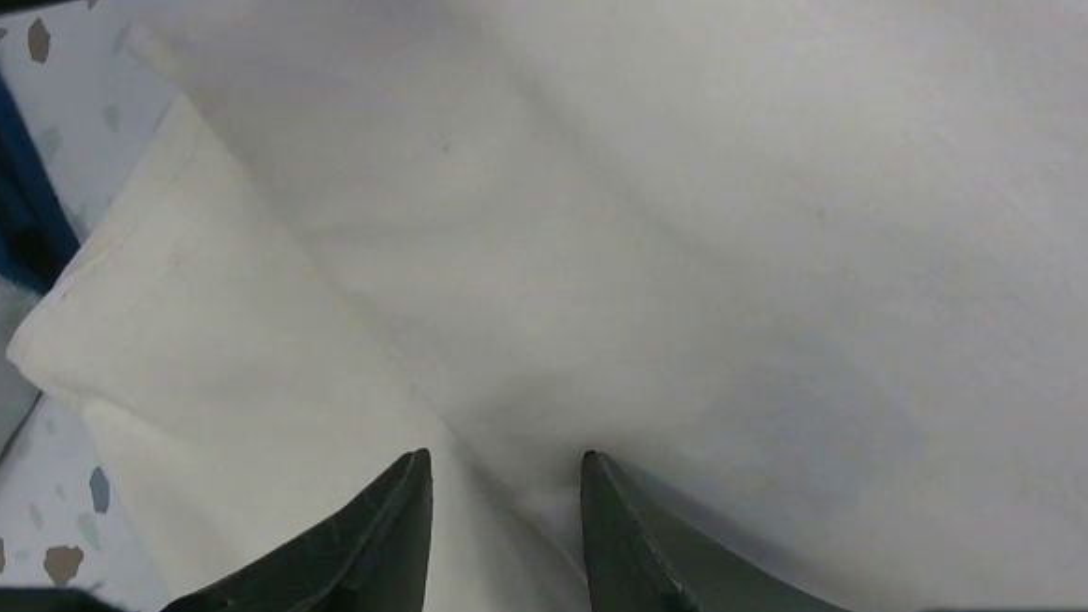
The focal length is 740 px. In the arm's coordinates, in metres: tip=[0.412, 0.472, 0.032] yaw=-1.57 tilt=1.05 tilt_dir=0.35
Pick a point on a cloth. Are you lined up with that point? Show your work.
Cloth: pixel (713, 204)
Where the gripper would land if it went straight down: (536, 469)
Error right in the picture ≈ 0.041 m
Error up in the picture ≈ 0.051 m
Picture right, in the arm's axes = (cos(yaw), sin(yaw)) = (cos(-1.57), sin(-1.57)) = (0.001, -1.000)
Picture up, in the arm's axes = (-sin(yaw), cos(yaw)) = (1.000, 0.001)
Move = error right * picture right + error up * picture up = 0.041 * (0.001, -1.000) + 0.051 * (1.000, 0.001) = (0.051, -0.041) m
Target = tip + move = (0.412, 0.472) + (0.051, -0.041) = (0.463, 0.431) m
Length of the move = sqrt(0.051^2 + (-0.041)^2) = 0.065 m
Lined up (within 0.02 m)? 0.065 >= 0.02, so no
